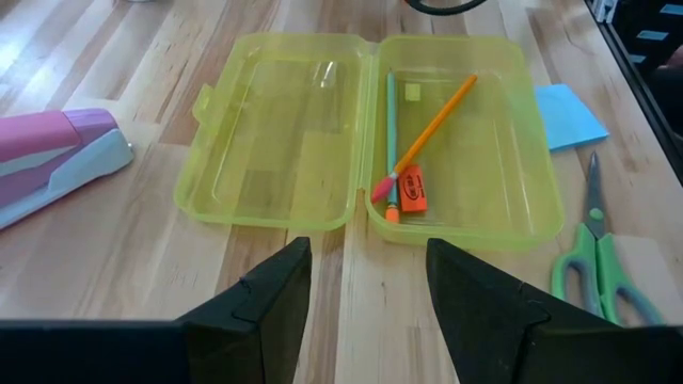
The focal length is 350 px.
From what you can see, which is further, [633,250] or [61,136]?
[633,250]

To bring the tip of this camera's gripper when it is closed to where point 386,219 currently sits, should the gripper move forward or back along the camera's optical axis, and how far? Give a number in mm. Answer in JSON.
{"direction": "forward", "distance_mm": 160}

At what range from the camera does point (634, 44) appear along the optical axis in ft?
1.879

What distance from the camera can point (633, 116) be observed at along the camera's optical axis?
1.189ft

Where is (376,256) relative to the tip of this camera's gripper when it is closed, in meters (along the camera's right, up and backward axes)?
(0.014, -0.027, -0.151)

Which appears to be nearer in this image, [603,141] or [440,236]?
[440,236]

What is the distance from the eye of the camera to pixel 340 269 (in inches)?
10.00

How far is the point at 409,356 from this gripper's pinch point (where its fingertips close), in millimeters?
150

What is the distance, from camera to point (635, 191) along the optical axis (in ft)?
1.022

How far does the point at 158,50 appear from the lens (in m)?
0.360

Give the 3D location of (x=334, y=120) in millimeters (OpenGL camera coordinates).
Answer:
(-9, 71, -328)

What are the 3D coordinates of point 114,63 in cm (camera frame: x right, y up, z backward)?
(-23.2, 13.3, -34.6)

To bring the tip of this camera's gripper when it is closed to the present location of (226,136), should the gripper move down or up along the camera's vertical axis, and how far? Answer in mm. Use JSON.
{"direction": "up", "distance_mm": 72}

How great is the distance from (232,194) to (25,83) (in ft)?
0.781

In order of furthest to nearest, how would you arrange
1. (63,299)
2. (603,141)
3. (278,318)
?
(603,141) > (63,299) > (278,318)

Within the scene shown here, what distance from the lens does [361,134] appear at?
32.1 centimetres

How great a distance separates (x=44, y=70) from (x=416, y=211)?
379 mm

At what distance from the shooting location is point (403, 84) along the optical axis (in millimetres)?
360

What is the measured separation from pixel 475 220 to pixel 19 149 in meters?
0.326

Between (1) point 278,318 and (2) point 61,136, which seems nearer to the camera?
(1) point 278,318

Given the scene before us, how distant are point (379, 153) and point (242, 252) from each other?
0.145 m

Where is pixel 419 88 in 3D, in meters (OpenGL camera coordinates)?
(0.079, 0.112, -0.359)

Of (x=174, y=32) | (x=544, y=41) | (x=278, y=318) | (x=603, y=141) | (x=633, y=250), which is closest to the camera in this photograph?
(x=278, y=318)

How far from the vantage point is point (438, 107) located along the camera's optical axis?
347 millimetres

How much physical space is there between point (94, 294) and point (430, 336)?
0.229 meters

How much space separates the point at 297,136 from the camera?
31.5cm

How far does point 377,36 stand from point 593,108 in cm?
24.8
